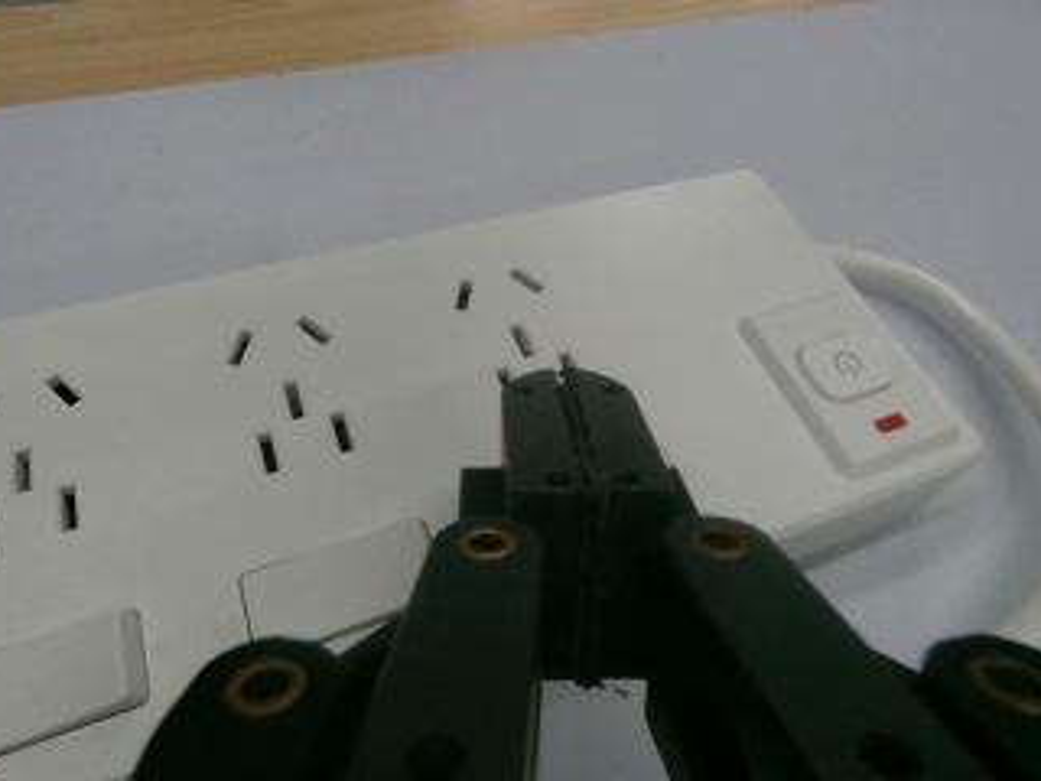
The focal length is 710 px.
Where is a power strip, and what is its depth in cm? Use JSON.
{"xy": [131, 479], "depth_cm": 11.5}
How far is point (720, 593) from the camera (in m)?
0.065
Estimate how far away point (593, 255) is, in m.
0.152
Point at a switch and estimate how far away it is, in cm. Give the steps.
Pixel: (50, 685)
Edge pixels: (4, 648), (34, 741)
Span in the image = sqrt((34 - 4)^2 + (741 - 648)^2) = 98 px
Physical span ≈ 1.4 cm
Depth = focal length * physical span / span in the image = 710 * 1.4 / 98 = 10.1 cm
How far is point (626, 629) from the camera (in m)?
0.080
